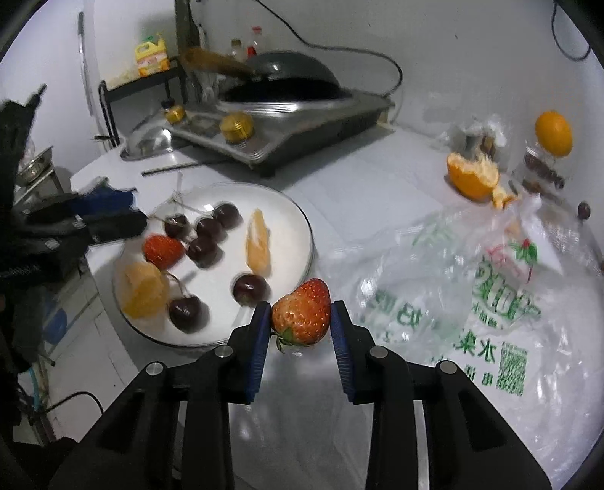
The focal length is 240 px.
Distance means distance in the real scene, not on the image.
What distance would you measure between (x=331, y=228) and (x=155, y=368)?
0.699 ft

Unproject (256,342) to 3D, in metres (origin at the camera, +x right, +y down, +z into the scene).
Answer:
(-0.018, 0.039, 0.087)

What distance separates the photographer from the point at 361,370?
7.1cm

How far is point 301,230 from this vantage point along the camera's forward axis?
7.88 inches

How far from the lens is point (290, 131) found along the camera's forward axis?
0.249m

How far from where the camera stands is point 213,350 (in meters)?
0.076

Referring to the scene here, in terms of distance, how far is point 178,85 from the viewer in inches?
31.67

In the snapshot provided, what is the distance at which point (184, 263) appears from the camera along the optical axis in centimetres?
20.1

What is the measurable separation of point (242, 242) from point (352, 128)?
31.9 cm

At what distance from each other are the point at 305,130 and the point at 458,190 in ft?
0.857

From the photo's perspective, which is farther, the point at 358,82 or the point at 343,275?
the point at 358,82

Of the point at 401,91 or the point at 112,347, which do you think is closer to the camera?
the point at 112,347

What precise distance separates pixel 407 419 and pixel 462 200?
1.164 ft

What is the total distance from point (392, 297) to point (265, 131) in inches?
8.96

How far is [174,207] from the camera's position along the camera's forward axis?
0.231 metres

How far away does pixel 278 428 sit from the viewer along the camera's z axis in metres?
0.117

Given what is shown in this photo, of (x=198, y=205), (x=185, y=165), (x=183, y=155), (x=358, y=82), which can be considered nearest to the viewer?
(x=198, y=205)

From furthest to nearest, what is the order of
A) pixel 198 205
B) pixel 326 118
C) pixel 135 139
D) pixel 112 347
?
pixel 135 139 > pixel 326 118 > pixel 198 205 > pixel 112 347

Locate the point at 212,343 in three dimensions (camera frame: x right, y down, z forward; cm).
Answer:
(-5.4, 5.9, 12.4)

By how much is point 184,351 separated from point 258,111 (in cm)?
32.8

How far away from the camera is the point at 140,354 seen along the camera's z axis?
14.4 cm

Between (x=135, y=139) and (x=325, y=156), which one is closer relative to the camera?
(x=325, y=156)

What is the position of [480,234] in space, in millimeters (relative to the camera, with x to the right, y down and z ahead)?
(147, -8, 152)
